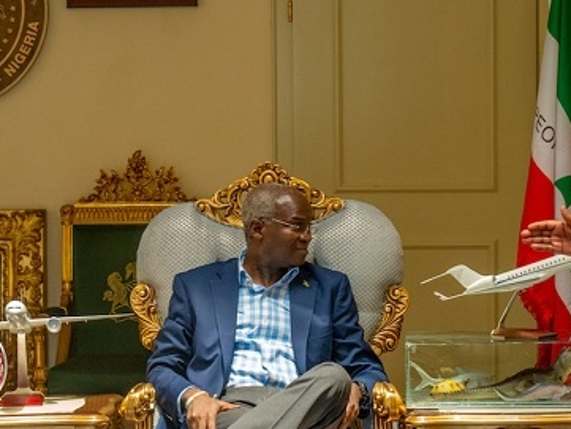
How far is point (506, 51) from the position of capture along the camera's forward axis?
23.5ft

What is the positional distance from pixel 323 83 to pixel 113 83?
900 millimetres

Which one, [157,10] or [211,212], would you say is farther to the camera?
[157,10]

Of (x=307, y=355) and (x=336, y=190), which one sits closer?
(x=307, y=355)

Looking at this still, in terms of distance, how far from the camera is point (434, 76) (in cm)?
719

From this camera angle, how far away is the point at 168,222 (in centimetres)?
484

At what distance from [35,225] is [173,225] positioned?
2.51 metres

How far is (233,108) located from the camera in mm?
7250

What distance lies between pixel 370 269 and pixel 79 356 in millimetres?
2274

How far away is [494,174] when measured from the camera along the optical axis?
718cm

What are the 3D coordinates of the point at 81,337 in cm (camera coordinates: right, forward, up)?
(-85, 702, -51)

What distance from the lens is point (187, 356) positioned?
4.54 meters

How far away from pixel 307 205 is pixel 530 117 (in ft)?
9.40

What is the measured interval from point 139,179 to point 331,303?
2.76 metres

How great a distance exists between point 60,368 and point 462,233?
71.9 inches

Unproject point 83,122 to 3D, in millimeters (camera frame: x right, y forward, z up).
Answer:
(-866, 7283, 392)

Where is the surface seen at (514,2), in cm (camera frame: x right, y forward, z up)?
(97, 713, 89)

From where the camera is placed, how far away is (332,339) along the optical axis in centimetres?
453

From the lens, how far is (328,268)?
15.3ft

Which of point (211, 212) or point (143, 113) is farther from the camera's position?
point (143, 113)

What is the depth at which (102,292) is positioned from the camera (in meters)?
7.07
